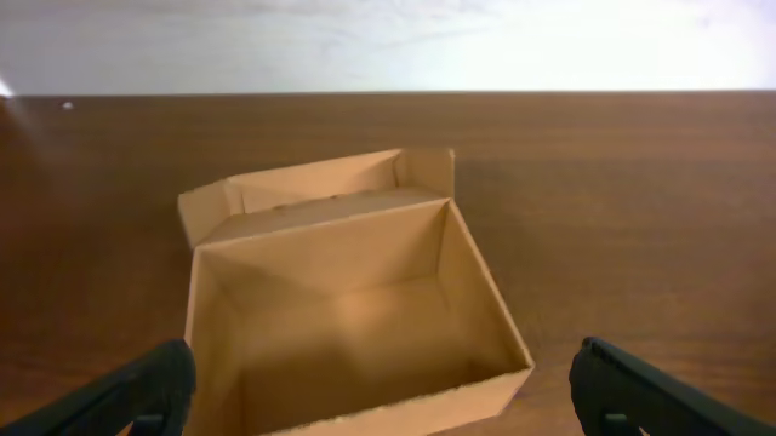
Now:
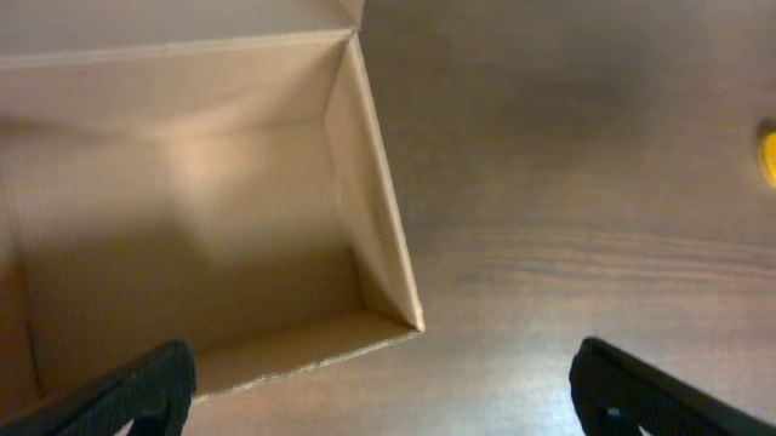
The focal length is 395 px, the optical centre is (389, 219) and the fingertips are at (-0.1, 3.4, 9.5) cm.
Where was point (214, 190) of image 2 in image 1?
[364, 326]
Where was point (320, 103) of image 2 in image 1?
[433, 258]
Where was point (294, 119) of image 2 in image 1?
[416, 275]
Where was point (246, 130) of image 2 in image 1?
[385, 284]
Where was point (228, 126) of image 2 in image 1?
[374, 280]
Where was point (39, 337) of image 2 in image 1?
[249, 428]
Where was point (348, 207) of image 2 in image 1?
[465, 327]
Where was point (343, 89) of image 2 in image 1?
[449, 237]
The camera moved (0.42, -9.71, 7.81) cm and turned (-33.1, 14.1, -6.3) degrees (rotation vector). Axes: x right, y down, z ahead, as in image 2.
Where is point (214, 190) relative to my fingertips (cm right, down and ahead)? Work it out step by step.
Match in image 1: (364, 326)
Lens distortion: small
With the camera's turn undone = (364, 326) rotated by (33.1, -14.1, 6.3) degrees = (260, 80)
Disparity in y = 80 - 190 = -110 px
Pixels from centre = 80 - 219 = -139 px
Depth = (focal length * move down - pixels from centre * move ahead) / disparity = (395 * (-9.71) - (-139) * 7.81) / (-110) = (-3835.45 - (-1085.59)) / (-110) = -2749.86 / (-110) = 25.0 cm
Right of the camera = (x - centre x) * depth / focal length = (214 - 389) * 25.0 / 395 = -11.1 cm
Down from the camera = (y - centre y) * depth / focal length = (190 - 219) * 25.0 / 395 = -1.8 cm
From the fingertips = (right, down, depth) - fingertips = (-11.1, -1.8, 25.0) - (-0.1, 3.4, 9.5) = (-11.0, -5.2, 15.5) cm
If I closed now, would that point be between the fingertips? no
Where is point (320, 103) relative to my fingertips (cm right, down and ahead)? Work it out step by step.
Match in image 1: (433, 258)
Lens distortion: small
With the camera's turn undone = (433, 258) rotated by (33.1, -14.1, 6.3) degrees = (341, 12)
Disparity in y = 12 - 103 = -91 px
Pixels from centre = 12 - 219 = -207 px
Depth = (focal length * move down - pixels from centre * move ahead) / disparity = (395 * (-9.71) - (-207) * 7.81) / (-91) = (-3835.45 - (-1616.67)) / (-91) = -2218.78 / (-91) = 24.4 cm
Right of the camera = (x - centre x) * depth / focal length = (320 - 389) * 24.4 / 395 = -4.3 cm
Down from the camera = (y - centre y) * depth / focal length = (103 - 219) * 24.4 / 395 = -7.2 cm
From the fingertips = (right, down, depth) - fingertips = (-4.3, -7.2, 24.4) - (-0.1, 3.4, 9.5) = (-4.2, -10.6, 14.9) cm
If I closed now, would that point be between the fingertips? no
